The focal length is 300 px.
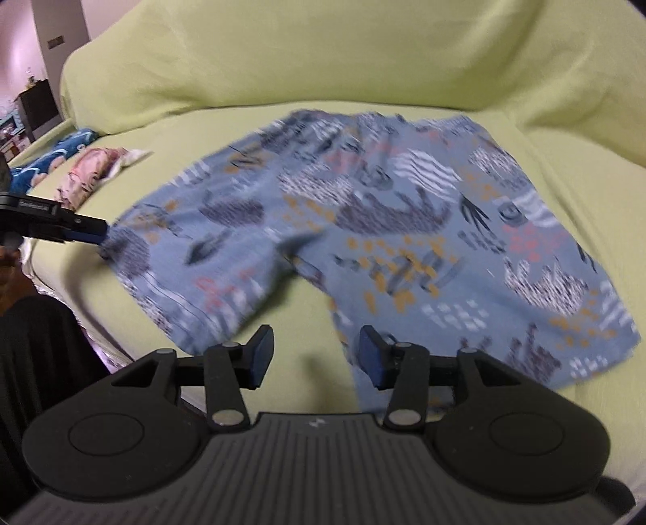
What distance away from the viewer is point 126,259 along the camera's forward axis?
28.7 centimetres

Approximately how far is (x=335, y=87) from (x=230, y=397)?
0.579 m

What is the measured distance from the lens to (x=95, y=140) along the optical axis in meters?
0.898

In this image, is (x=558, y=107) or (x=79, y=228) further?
(x=558, y=107)

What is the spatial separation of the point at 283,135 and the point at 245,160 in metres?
0.076

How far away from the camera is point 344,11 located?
386 mm

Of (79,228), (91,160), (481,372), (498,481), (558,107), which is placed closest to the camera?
(498,481)

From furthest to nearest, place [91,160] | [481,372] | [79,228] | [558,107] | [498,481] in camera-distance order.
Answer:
[91,160], [558,107], [79,228], [481,372], [498,481]

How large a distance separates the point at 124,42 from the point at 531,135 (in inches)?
44.38

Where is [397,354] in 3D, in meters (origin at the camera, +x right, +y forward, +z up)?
(0.027, 0.100, -0.031)

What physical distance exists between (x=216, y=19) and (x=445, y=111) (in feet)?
1.771

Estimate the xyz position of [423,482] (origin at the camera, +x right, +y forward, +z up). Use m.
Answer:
(0.017, 0.039, -0.035)

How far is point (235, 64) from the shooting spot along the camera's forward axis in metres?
0.553

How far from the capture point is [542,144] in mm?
396

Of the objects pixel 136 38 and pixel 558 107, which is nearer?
pixel 558 107

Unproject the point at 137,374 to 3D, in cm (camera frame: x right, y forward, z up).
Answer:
(-5.5, 7.4, -3.2)

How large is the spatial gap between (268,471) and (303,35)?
0.624 metres

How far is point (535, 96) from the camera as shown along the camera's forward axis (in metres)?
0.353

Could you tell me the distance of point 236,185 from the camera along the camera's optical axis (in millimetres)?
323

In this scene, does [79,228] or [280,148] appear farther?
[280,148]

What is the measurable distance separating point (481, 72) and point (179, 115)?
0.782m

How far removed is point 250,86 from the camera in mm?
581

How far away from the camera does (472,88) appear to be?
416 millimetres
